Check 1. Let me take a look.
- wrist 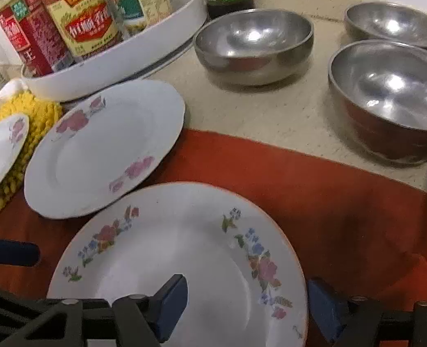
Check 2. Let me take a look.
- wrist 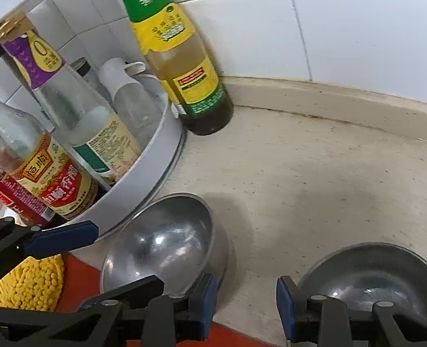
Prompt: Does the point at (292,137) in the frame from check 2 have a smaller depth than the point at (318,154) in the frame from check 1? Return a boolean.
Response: false

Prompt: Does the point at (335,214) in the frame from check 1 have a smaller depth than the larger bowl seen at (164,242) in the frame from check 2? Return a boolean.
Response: true

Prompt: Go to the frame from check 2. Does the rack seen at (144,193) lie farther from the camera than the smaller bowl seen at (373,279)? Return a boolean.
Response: true

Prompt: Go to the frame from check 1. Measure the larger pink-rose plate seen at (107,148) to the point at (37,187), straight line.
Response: 79 mm

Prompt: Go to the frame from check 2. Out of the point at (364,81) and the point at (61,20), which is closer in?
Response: the point at (364,81)

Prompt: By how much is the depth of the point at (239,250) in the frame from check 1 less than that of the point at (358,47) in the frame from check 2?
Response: 92 mm

